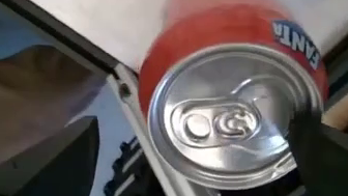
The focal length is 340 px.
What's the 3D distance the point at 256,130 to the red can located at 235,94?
1.4 cm
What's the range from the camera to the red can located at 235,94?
10.0 cm
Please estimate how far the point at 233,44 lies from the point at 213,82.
1.3 cm
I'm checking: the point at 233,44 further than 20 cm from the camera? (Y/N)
N
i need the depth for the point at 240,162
11.0 cm
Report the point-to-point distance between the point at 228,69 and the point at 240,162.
3.3 cm
